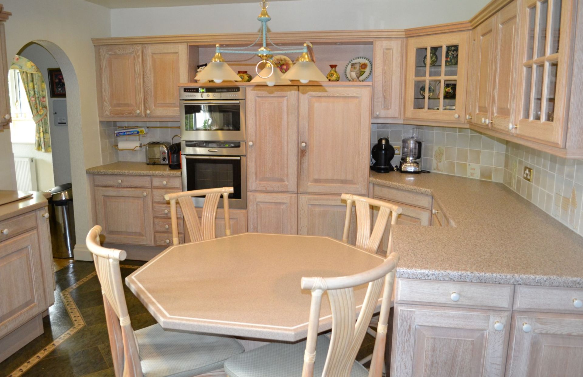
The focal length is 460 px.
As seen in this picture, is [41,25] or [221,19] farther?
[221,19]

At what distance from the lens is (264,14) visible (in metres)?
2.01

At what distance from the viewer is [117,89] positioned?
430 cm

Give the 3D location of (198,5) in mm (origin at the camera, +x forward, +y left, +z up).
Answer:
(4332, 871, 1723)

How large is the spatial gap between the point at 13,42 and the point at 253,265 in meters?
2.62

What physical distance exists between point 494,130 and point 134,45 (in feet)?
10.3

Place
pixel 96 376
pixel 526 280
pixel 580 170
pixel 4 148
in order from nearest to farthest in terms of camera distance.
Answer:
pixel 526 280, pixel 580 170, pixel 96 376, pixel 4 148

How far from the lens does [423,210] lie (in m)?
3.35

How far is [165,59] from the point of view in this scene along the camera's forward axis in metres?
4.17

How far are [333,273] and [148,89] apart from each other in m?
2.97

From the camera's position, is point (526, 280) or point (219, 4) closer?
point (526, 280)

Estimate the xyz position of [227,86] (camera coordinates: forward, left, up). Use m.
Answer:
(3.83, 0.53, 0.85)

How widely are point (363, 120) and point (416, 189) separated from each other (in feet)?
2.42

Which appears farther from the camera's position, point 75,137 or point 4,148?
point 75,137

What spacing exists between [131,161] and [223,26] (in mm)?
1639

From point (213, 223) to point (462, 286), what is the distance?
1570 millimetres

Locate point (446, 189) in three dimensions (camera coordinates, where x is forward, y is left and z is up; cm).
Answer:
(328, -110, -1)

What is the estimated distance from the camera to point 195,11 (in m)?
4.38

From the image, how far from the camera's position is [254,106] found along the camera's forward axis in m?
3.83

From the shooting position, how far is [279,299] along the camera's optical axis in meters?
1.75

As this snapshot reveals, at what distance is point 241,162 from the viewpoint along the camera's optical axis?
392 cm

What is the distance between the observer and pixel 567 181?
2209 mm

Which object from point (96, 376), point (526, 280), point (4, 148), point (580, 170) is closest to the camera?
point (526, 280)
